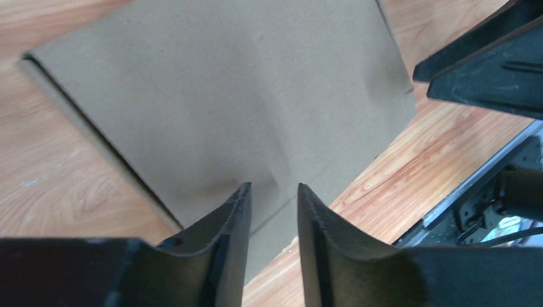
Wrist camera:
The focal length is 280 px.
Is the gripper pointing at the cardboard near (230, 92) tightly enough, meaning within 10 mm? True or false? false
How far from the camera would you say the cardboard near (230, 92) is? 169 mm
